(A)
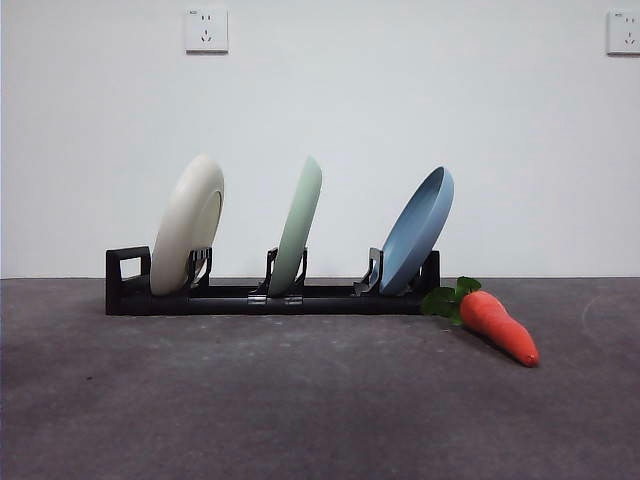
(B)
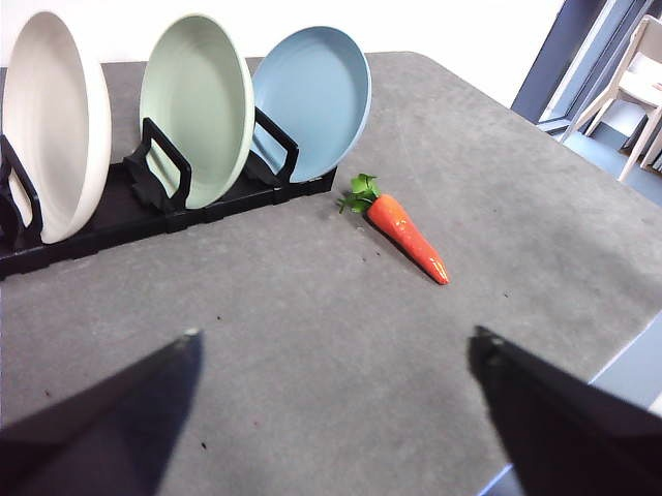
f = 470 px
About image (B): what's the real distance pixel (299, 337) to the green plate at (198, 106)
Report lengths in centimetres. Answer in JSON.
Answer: {"result_cm": 28.5}
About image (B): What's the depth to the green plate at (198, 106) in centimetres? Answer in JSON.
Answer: {"result_cm": 53.1}
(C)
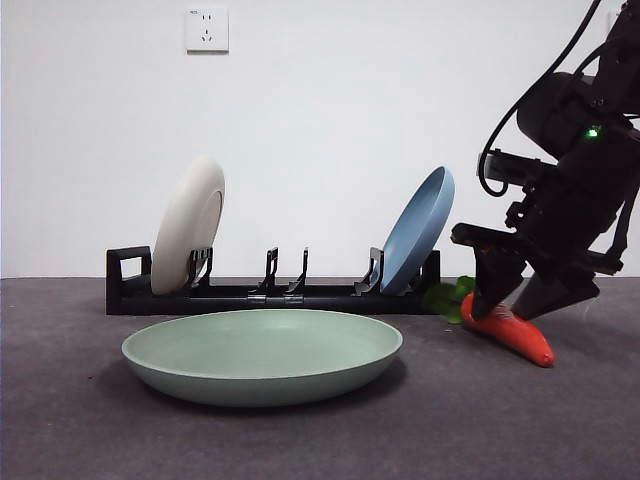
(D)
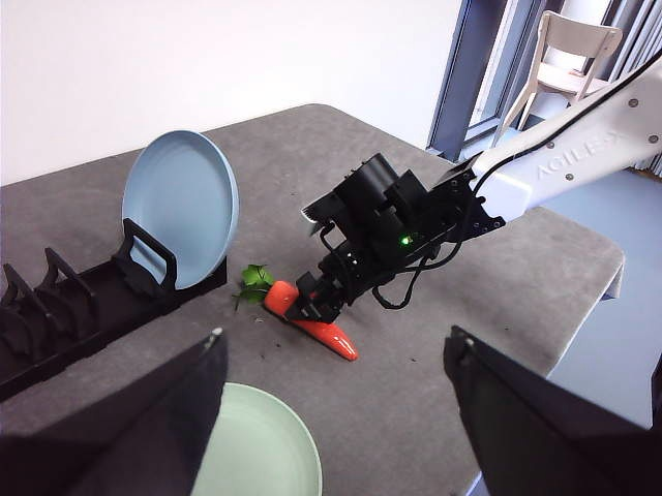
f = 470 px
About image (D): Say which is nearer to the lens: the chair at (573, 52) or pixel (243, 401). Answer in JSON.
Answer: {"result": "pixel (243, 401)"}
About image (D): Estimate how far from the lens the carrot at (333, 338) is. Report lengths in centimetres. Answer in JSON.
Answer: {"result_cm": 56.6}
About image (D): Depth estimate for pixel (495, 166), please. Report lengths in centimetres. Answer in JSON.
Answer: {"result_cm": 43.8}
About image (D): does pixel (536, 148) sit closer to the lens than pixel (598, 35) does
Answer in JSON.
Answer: {"result": true}
